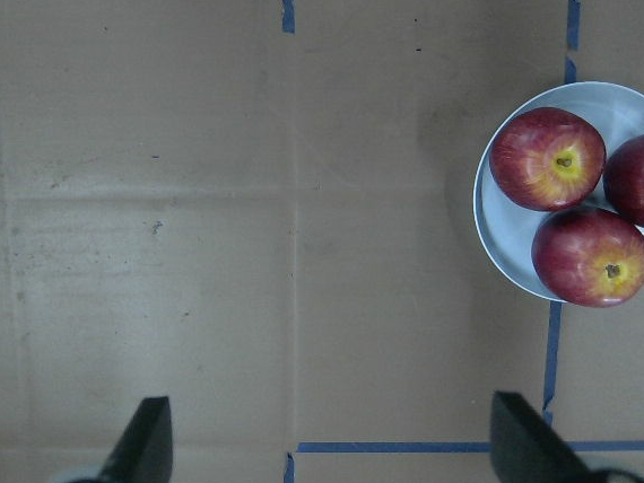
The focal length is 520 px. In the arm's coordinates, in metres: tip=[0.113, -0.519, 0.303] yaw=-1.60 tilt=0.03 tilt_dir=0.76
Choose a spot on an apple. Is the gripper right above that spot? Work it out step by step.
Apple: pixel (547, 155)
Going straight down, the gripper lands at: (310, 258)
Offset right in the image ≈ 0.171 m
Offset up in the image ≈ 0.084 m
Image right, in the arm's axes = (cos(yaw), sin(yaw)) = (cos(-1.60), sin(-1.60)) = (-0.029, -1.000)
Image up, in the arm's axes = (-sin(yaw), cos(yaw)) = (1.000, -0.029)
Move = offset right × image right + offset up × image up = 0.171 × (-0.029, -1.000) + 0.084 × (1.000, -0.029) = (0.079, -0.173) m
New position = tip + move = (0.113, -0.519) + (0.079, -0.173) = (0.192, -0.692) m
Length of the move = √(0.079² + (-0.173)²) = 0.190 m
Lined up (within 0.02 m)? 0.190 ≥ 0.02, so no
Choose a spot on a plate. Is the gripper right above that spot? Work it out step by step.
Plate: pixel (615, 107)
Going straight down, the gripper lands at: (310, 258)
Offset right in the image ≈ 0.254 m
Offset up in the image ≈ 0.125 m
Image right, in the arm's axes = (cos(yaw), sin(yaw)) = (cos(-1.60), sin(-1.60)) = (-0.029, -1.000)
Image up, in the arm's axes = (-sin(yaw), cos(yaw)) = (1.000, -0.029)
Move = offset right × image right + offset up × image up = 0.254 × (-0.029, -1.000) + 0.125 × (1.000, -0.029) = (0.118, -0.258) m
New position = tip + move = (0.113, -0.519) + (0.118, -0.258) = (0.231, -0.777) m
Length of the move = √(0.118² + (-0.258)²) = 0.284 m
Lined up (within 0.02 m)? 0.284 ≥ 0.02, so no
